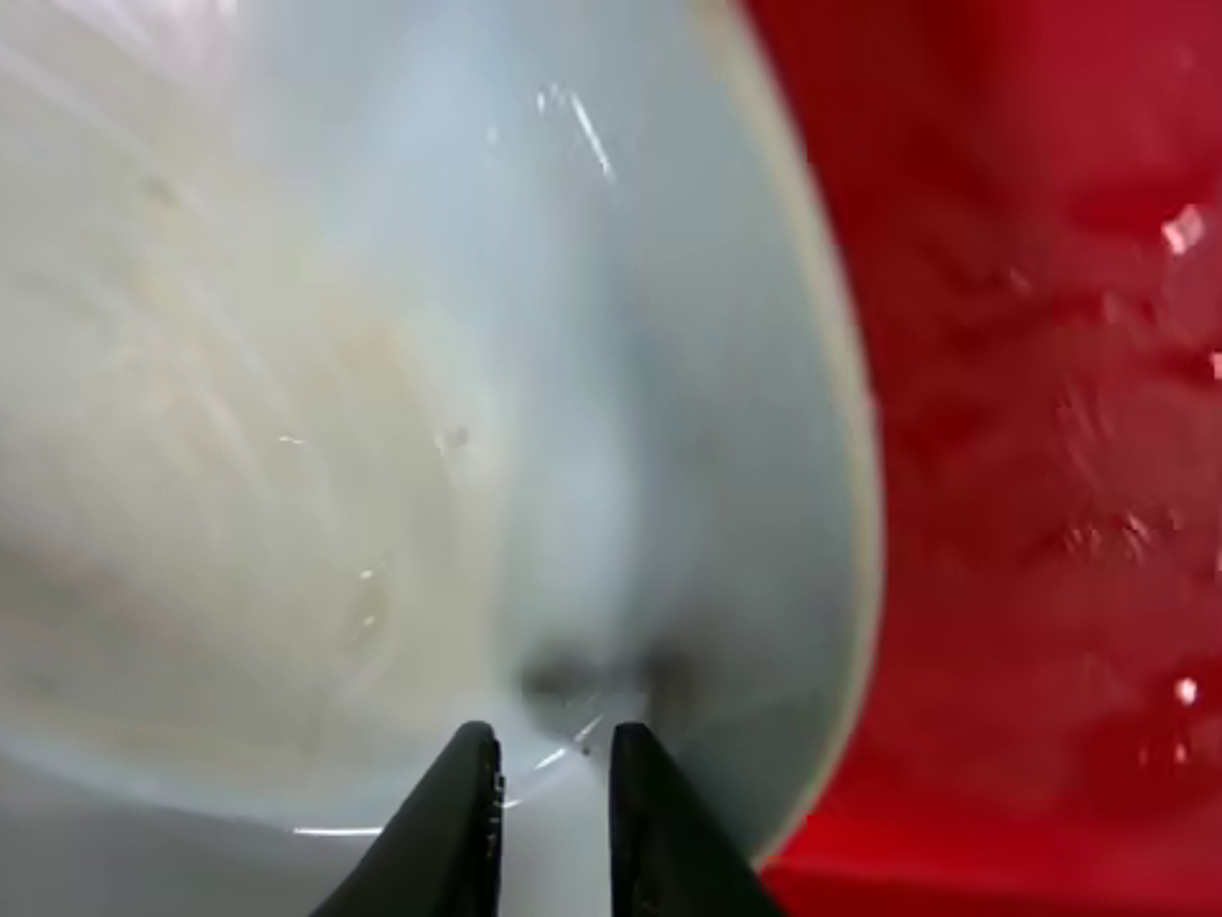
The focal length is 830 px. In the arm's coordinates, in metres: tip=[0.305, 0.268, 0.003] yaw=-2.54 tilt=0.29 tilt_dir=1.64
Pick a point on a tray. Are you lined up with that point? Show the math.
Tray: pixel (1126, 383)
Spot straight below the gripper: (569, 667)
Offset right in the image: about 0.046 m
Offset up in the image: about 0.049 m
Image right, in the arm's axes = (cos(yaw), sin(yaw)) = (cos(-2.54), sin(-2.54)) = (-0.824, -0.566)
Image up, in the arm's axes = (-sin(yaw), cos(yaw)) = (0.566, -0.824)
Move = offset right * image right + offset up * image up = 0.046 * (-0.824, -0.566) + 0.049 * (0.566, -0.824) = (-0.010, -0.066) m
Goal = tip + move = (0.305, 0.268) + (-0.010, -0.066) = (0.295, 0.202) m
Distance to move = sqrt((-0.010)^2 + (-0.066)^2) = 0.067 m
Lined up (within 0.02 m)? 0.067 >= 0.02, so no
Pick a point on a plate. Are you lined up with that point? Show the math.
Plate: pixel (207, 406)
Spot straight below the gripper: (569, 667)
Offset right in the image: about -0.042 m
Offset up in the image: about 0.032 m
Image right, in the arm's axes = (cos(yaw), sin(yaw)) = (cos(-2.54), sin(-2.54)) = (-0.824, -0.566)
Image up, in the arm's axes = (-sin(yaw), cos(yaw)) = (0.566, -0.824)
Move = offset right * image right + offset up * image up = -0.042 * (-0.824, -0.566) + 0.032 * (0.566, -0.824) = (0.053, -0.003) m
Goal = tip + move = (0.305, 0.268) + (0.053, -0.003) = (0.358, 0.265) m
Distance to move = sqrt(0.053^2 + (-0.003)^2) = 0.053 m
Lined up (within 0.02 m)? 0.053 >= 0.02, so no
